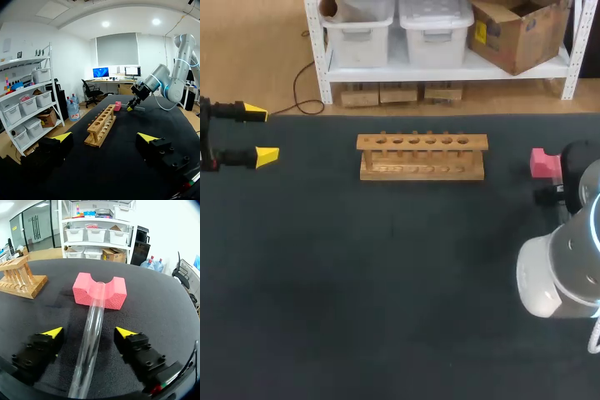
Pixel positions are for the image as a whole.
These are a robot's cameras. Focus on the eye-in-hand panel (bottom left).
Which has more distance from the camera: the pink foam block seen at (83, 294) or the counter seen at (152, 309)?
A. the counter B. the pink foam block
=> A. the counter
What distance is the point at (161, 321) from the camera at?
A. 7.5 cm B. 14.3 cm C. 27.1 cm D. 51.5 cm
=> B. 14.3 cm
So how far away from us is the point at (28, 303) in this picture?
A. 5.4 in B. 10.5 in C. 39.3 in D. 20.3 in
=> A. 5.4 in
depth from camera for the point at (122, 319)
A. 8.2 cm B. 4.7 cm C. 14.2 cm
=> C. 14.2 cm
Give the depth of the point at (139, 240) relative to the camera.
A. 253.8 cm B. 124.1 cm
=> B. 124.1 cm
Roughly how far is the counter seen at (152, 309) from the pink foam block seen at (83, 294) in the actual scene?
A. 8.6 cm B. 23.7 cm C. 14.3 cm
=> C. 14.3 cm
